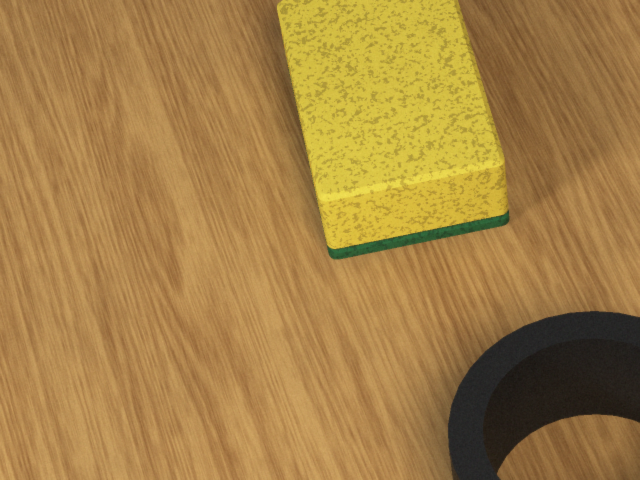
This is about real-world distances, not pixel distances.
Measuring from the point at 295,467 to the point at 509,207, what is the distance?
5.76 inches

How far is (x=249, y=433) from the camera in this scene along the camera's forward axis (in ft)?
2.723

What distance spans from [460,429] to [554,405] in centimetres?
6.0

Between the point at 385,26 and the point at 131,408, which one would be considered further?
the point at 385,26

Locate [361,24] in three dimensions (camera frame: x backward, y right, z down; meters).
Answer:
(-0.904, 0.017, -0.089)

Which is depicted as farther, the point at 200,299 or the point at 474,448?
the point at 200,299

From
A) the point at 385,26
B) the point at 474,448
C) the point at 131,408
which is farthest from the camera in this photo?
the point at 385,26

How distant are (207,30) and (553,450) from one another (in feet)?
0.887

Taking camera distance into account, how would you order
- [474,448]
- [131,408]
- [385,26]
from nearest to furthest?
1. [474,448]
2. [131,408]
3. [385,26]

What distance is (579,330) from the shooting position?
783 mm

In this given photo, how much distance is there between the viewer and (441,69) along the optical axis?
2.895ft

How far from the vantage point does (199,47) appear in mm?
962

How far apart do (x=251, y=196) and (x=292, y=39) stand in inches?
2.64

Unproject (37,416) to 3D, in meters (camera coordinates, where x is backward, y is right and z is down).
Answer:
(-0.847, -0.109, 0.068)

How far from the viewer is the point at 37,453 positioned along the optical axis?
836mm

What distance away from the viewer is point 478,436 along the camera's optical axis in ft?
2.492

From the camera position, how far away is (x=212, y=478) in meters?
0.819

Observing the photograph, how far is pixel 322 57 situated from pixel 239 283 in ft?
0.327

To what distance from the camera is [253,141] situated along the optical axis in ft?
3.030

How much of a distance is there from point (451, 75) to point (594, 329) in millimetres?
146

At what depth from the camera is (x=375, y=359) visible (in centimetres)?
84.5

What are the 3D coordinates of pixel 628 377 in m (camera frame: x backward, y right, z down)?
(-0.793, 0.112, 0.050)
